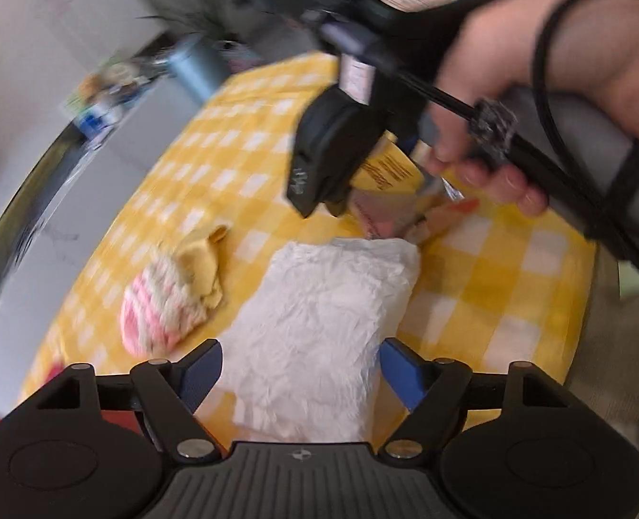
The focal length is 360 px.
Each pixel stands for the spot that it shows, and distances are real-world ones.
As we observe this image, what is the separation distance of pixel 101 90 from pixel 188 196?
146.5 centimetres

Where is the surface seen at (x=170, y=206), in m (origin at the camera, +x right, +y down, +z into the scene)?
(-0.176, -0.063, 0.393)

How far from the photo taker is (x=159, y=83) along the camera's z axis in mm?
1395

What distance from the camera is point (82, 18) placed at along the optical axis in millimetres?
1156

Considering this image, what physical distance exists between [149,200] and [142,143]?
123.0cm

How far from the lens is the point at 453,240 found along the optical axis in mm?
206

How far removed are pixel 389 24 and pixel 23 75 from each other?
72.40 inches

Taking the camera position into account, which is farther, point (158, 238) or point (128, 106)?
point (128, 106)

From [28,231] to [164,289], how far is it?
1585 mm

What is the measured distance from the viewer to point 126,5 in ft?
4.273

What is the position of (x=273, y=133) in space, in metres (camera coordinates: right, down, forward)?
(-0.049, -0.138, 0.372)

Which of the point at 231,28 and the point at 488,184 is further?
the point at 231,28

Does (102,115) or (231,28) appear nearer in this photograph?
(102,115)

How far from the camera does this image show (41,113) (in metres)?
1.181

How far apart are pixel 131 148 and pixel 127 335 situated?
56.13 inches

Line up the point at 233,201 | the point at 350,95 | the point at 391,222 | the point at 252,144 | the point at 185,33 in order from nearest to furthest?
the point at 350,95
the point at 391,222
the point at 233,201
the point at 252,144
the point at 185,33

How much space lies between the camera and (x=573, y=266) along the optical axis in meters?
0.160

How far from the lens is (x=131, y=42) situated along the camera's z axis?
4.628 ft

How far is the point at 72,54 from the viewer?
119.6 cm

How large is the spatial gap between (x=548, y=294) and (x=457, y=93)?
11.8 cm

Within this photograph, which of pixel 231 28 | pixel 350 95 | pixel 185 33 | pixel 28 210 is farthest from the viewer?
pixel 231 28

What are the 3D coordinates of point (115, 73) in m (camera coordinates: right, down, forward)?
(-0.980, -0.912, 1.353)

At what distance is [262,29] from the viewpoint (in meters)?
2.001
